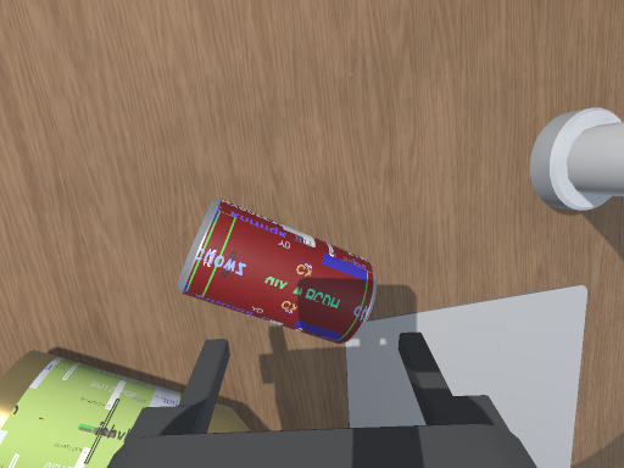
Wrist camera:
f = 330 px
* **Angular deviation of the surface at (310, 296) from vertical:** 89 degrees
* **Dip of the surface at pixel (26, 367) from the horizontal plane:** 80 degrees
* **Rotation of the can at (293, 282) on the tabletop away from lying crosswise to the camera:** 24 degrees
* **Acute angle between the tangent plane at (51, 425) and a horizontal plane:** 36 degrees
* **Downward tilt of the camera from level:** 74 degrees
